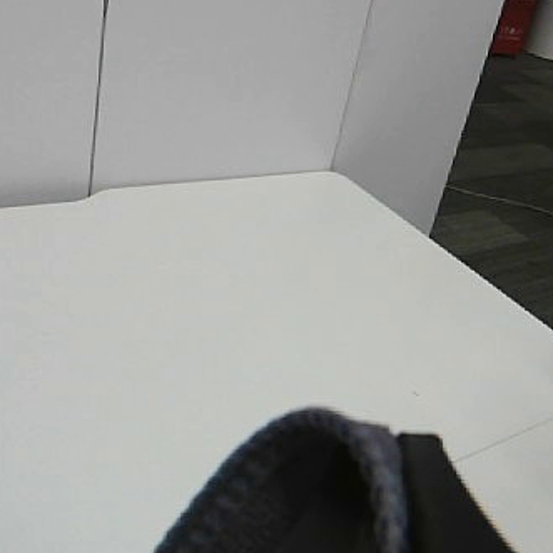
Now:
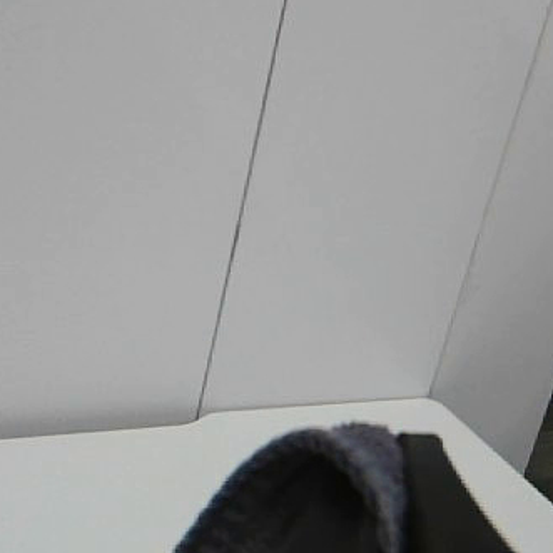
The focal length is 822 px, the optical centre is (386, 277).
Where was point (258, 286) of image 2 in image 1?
[141, 47]
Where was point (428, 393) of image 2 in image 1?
[330, 166]
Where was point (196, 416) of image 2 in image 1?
[88, 193]
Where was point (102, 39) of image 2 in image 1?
out of view
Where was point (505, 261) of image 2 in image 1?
[403, 22]
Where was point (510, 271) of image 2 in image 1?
[409, 34]
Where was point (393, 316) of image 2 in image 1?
[290, 83]
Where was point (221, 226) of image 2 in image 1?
out of view
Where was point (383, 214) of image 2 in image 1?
out of view
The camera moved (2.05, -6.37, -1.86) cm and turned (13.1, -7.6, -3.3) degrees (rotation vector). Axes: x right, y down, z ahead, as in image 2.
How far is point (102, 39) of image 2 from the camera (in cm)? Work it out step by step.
Same point in image 1: out of view, so can't triangulate
Estimated depth ~ 86.0 cm
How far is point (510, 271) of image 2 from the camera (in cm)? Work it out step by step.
Same point in image 1: (409, 34)
Lens distortion: small
Without the rotation = (409, 34) rotated by (-13.1, 7.6, 3.3) degrees = (525, 232)
Shift in y = 232 - 271 = -39 px
Pixels from centre = 232 - 277 = -45 px
Depth = (focal length * move down - pixels from centre * move ahead) / shift = (822 * (-6.37) - (-45) * (-1.86)) / (-39) = (-5236.14 - 83.7) / (-39) = -5319.84 / (-39) = 136.4 cm
